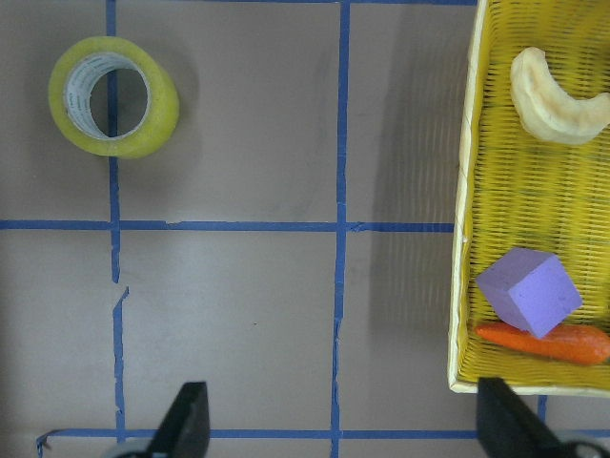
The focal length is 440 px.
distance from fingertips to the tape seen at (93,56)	0.400 m.
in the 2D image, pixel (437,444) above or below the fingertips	Below.
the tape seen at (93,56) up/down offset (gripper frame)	Up 0.194 m.
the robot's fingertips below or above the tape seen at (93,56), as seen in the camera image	Below.
